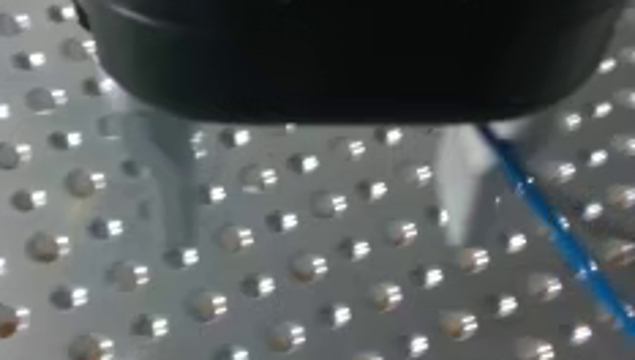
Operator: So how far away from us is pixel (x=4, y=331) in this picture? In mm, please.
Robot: The depth of pixel (x=4, y=331) is 180 millimetres.
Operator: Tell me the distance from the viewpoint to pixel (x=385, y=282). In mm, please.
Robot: The camera is separated from pixel (x=385, y=282) by 211 millimetres.
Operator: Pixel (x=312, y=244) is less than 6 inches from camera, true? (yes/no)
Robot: no
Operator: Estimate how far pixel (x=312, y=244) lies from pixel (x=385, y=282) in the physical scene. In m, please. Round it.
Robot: A string stretched from pixel (x=385, y=282) to pixel (x=312, y=244) would measure 0.02 metres.
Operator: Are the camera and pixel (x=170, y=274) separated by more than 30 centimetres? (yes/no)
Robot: no
